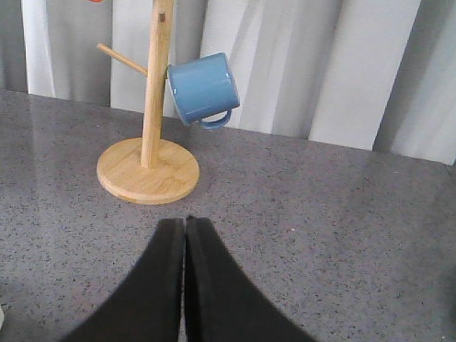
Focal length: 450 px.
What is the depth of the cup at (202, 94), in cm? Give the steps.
True size ≈ 6.9 cm
Edges: (174, 101), (236, 86)
Size in pixels = sqrt((236 - 174)^2 + (101 - 86)^2) = 64 px
Distance = focal length * true size / size in pixels = 450 * 6.9 / 64 = 48.5 cm
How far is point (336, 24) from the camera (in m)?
0.610
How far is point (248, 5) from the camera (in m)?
0.594
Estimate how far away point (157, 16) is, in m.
0.466
